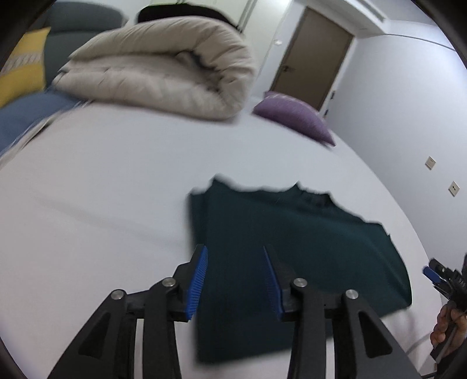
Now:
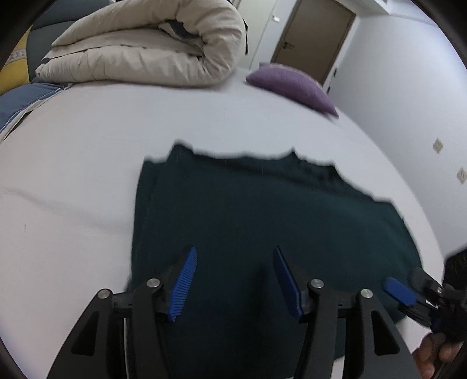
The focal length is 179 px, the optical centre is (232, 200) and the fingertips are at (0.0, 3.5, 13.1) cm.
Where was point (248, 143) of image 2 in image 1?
[263, 178]
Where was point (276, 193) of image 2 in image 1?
[287, 218]
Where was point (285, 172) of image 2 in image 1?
[291, 202]
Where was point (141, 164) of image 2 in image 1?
[185, 196]
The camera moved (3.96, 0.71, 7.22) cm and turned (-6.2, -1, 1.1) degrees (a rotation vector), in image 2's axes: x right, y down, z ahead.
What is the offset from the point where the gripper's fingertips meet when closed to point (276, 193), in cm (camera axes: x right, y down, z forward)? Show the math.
Match in image 1: (287, 218)
Lens distortion: too large to triangulate
Depth by eye ≈ 20.0 cm
Right of the camera = (x − centre x) × depth / focal length = (276 − 232) × 20.0 / 179 = 4.9 cm
Down from the camera = (y − centre y) × depth / focal length = (193 − 200) × 20.0 / 179 = -0.8 cm
From the fingertips = (right, down, depth) − fingertips = (4.9, -0.8, 20.0) − (0.0, 3.5, 13.1) = (4.9, -4.3, 6.9) cm
Is that point where the fingertips would close? no
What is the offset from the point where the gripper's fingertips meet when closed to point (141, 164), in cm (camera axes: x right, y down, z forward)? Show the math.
Match in image 1: (185, 196)
Lens distortion: too large to triangulate
Depth by eye ≈ 18.8 cm
Right of the camera ≈ -10.7 cm
Down from the camera ≈ -4.3 cm
From the fingertips = (right, down, depth) − fingertips = (-10.7, -4.3, 18.8) − (0.0, 3.5, 13.1) = (-10.7, -7.8, 5.7) cm
Is that point where the fingertips would close? no
